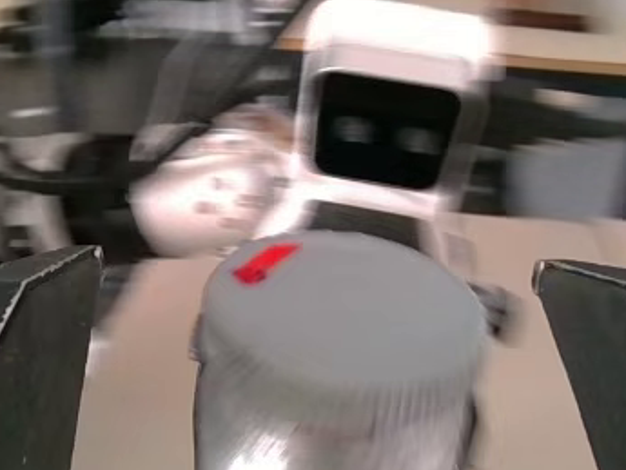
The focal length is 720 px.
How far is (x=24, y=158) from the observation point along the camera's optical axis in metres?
0.296

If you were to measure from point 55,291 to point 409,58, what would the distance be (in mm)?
125

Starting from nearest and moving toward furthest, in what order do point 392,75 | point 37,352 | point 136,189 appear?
point 37,352 < point 392,75 < point 136,189

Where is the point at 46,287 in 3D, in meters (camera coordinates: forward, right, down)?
(0.079, -0.030, 0.006)

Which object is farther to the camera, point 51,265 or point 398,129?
point 398,129

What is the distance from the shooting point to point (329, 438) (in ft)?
0.329

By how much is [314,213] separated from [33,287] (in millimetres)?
131

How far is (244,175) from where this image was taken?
278mm

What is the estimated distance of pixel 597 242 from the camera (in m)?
0.636

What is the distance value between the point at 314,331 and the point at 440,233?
0.104m

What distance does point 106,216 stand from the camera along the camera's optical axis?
0.284 meters

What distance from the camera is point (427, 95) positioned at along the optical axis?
7.27 inches

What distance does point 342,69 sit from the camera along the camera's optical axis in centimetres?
18.4

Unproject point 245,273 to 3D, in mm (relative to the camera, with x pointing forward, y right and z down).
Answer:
(119, -11, 6)

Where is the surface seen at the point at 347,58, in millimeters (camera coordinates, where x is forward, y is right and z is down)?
(183, 9, -45)

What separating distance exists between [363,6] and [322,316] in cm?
10.8

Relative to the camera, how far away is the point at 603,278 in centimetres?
9.1

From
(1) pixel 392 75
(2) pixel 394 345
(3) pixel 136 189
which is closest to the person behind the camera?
(2) pixel 394 345

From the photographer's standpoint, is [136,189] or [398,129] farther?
[136,189]

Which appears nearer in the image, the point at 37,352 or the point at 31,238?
the point at 37,352

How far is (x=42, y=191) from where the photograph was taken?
11.19 inches

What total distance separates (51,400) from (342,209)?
132mm

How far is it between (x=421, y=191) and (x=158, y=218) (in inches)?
4.75
